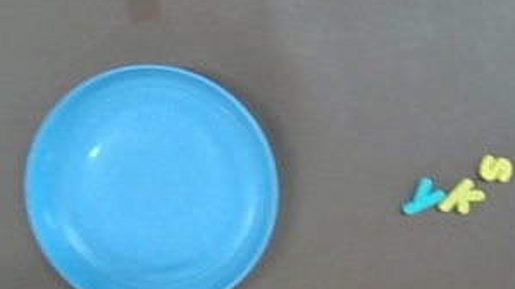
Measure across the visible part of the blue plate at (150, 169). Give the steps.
Actual size: about 19.7 cm
Edges: (26, 190), (278, 190)
Size in the image = 278 - 26 = 252 px
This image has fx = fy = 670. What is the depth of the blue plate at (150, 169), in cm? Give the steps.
Depth = focal length * actual size / size in the image = 670 * 19.7 / 252 = 52.4 cm
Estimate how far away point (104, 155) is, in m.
0.534
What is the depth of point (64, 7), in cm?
52.0
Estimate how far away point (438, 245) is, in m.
0.554
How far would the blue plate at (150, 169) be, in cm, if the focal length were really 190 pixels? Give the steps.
Depth = focal length * actual size / size in the image = 190 * 19.7 / 252 = 14.9 cm
